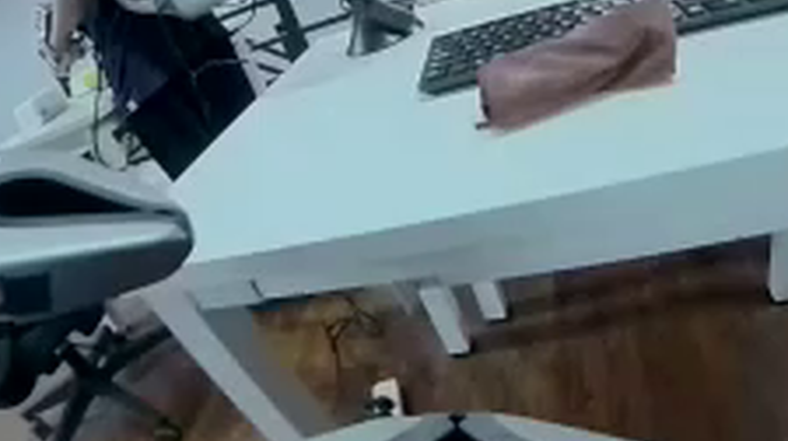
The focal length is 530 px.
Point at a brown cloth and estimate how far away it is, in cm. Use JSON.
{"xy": [625, 50], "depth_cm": 35.9}
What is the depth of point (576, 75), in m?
0.37
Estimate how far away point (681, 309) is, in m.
1.15
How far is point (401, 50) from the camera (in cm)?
64.7
